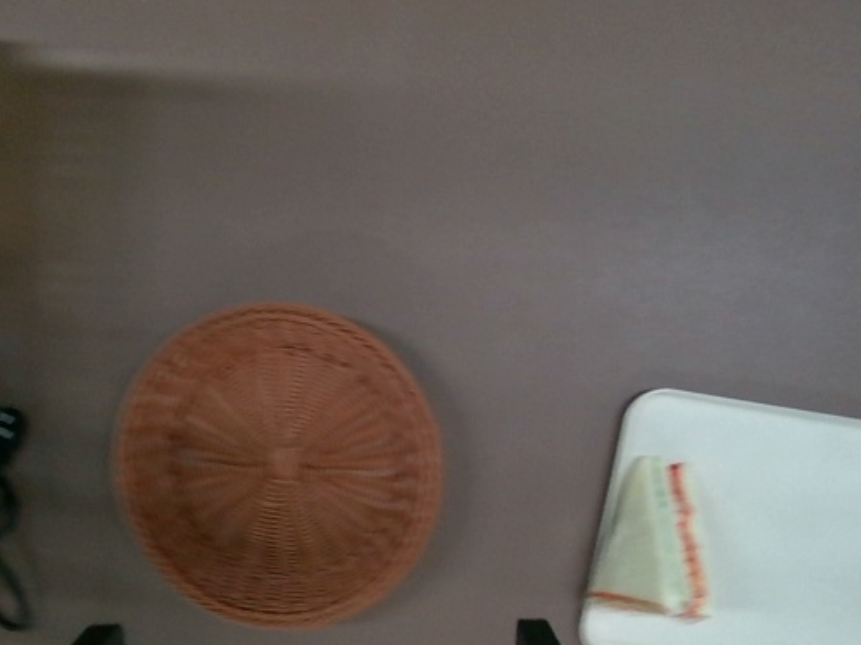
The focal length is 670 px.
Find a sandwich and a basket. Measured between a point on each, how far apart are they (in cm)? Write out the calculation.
Sandwich: at (654, 540), depth: about 61.5 cm
Basket: at (278, 464), depth: about 63.3 cm
Gap in the image plane: about 35.6 cm
Depth gap = 63.3 - 61.5 = 1.8 cm
Straight-line distance = sqrt(gap in the image plane^2 + depth gap^2) = sqrt(35.6^2 + 1.8^2) = 35.6 cm
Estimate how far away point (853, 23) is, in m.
0.57
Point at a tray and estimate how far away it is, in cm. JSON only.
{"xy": [834, 540], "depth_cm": 61.4}
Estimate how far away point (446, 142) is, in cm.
60.3
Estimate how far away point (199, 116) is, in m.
0.62
